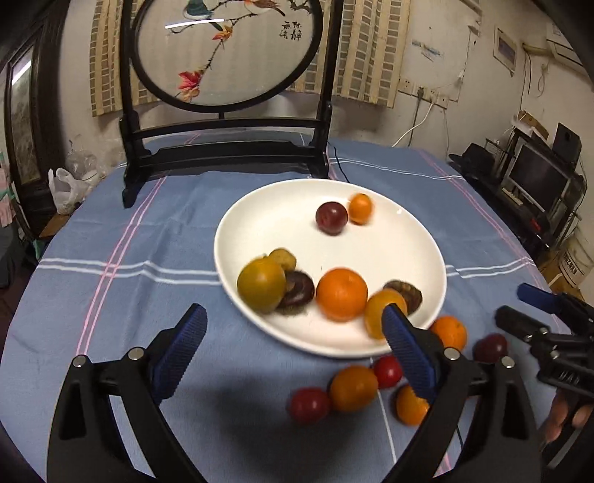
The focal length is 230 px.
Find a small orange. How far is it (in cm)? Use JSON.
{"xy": [360, 208], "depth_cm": 28.6}
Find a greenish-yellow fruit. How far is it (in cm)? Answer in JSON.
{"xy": [261, 285], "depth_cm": 16.1}
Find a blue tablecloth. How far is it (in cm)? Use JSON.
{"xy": [123, 297], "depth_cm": 18.6}
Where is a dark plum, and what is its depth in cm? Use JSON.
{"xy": [331, 217], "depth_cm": 26.4}
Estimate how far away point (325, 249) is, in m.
0.265
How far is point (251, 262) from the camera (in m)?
0.170
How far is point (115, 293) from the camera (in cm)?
18.8
